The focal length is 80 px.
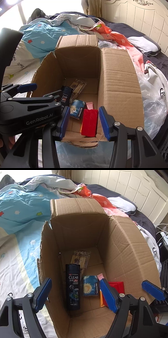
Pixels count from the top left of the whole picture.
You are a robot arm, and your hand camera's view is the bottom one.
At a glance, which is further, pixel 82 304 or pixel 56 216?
pixel 82 304

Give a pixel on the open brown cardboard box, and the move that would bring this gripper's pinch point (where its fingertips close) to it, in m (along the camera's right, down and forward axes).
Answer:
(128, 252), offset (0.114, -0.046, 0.035)

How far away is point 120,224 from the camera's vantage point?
180 millimetres

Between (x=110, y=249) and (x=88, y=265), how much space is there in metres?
0.099

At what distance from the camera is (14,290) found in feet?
0.630

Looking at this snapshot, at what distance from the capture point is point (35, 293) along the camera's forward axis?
6.7cm

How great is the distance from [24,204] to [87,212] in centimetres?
33.5

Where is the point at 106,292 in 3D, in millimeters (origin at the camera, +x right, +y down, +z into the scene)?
(31, 49, 92)

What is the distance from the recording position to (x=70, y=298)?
0.618 feet

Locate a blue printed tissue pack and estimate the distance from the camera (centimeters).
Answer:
(90, 285), 22.5 centimeters

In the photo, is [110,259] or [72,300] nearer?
[72,300]

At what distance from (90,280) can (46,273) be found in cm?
14.6

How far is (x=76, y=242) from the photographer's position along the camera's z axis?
0.266m

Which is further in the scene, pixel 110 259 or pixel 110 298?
pixel 110 259

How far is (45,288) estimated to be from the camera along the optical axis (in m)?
0.081

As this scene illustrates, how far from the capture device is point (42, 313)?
0.179m

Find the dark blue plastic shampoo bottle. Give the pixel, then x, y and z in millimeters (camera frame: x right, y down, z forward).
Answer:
(73, 286), at (-29, 90, 203)

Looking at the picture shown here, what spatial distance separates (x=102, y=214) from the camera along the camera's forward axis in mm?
196

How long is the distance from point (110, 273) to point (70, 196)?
45.4 centimetres

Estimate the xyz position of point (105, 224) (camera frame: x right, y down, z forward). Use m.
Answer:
(0.067, -0.091, 0.227)
